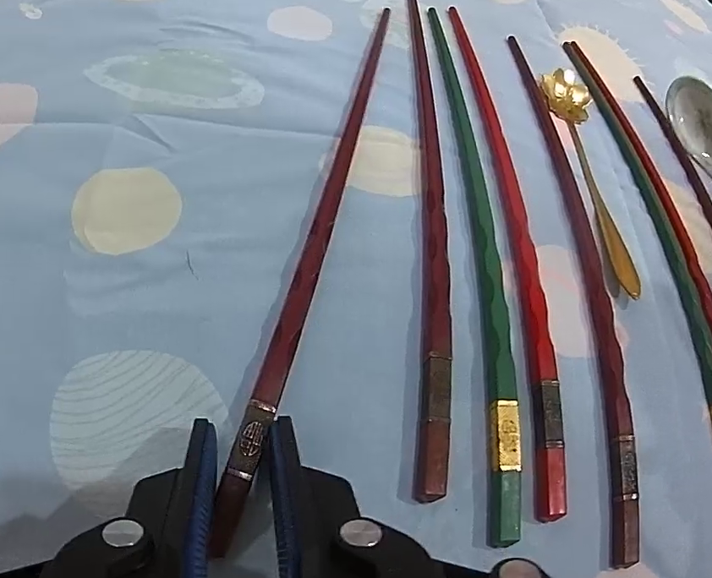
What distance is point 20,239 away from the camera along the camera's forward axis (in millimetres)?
137

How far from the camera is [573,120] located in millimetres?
221

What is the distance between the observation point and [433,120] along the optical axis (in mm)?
195

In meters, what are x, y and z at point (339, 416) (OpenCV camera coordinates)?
(-0.004, 0.033, 0.133)

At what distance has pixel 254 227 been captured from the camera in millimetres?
155

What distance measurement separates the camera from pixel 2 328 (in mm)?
122

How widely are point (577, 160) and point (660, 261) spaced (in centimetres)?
5.6

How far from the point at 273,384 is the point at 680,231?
0.607 feet

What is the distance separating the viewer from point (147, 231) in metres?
0.147

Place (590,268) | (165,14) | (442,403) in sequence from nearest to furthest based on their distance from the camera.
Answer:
(442,403) → (590,268) → (165,14)

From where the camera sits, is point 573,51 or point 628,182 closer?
point 628,182

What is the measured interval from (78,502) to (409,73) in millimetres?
200

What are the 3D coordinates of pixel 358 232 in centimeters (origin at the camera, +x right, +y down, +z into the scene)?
(0.1, -1.8, 16.3)

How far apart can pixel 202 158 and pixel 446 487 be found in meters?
0.127

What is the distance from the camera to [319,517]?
0.270 feet

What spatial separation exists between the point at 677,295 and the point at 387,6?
19.0 cm

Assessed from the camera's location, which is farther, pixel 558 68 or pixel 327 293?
pixel 558 68

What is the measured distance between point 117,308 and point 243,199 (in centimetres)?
5.3

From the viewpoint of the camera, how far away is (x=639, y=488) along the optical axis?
14.1 centimetres

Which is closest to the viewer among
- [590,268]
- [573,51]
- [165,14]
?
[590,268]

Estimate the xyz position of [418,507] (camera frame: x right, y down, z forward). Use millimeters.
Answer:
(18, 56, 126)

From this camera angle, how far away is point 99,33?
0.191 m

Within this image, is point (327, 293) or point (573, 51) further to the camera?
point (573, 51)
